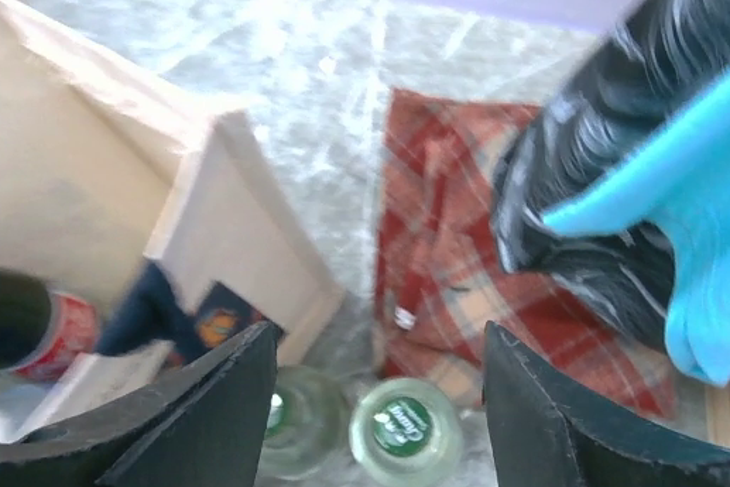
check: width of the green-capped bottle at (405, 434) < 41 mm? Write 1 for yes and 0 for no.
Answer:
0
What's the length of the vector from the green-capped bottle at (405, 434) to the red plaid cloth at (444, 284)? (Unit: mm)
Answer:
172 mm
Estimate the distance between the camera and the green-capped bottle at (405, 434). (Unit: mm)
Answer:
253 mm
